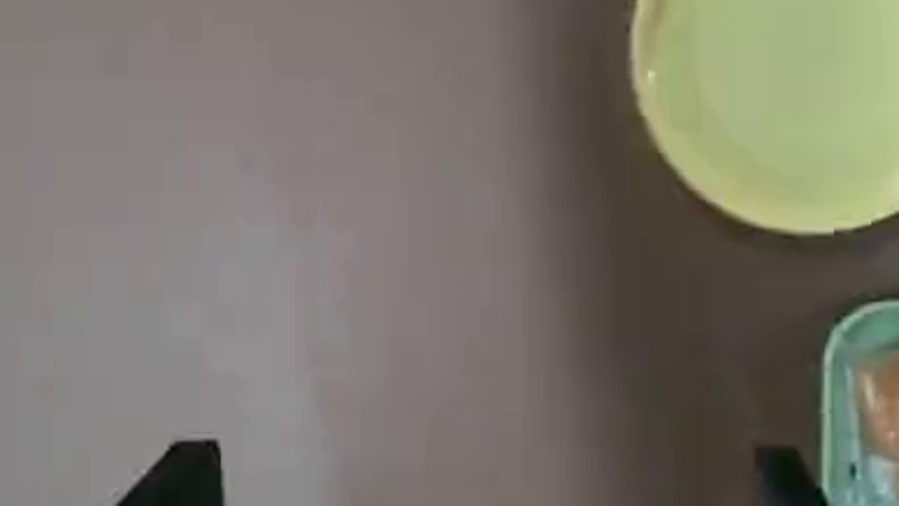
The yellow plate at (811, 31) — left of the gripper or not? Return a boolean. False
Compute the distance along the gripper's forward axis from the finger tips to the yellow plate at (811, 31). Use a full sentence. The fingertips would draw even with the yellow plate at (811, 31) after a forward move of 0.320 m.
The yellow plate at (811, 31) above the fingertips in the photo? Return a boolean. True.
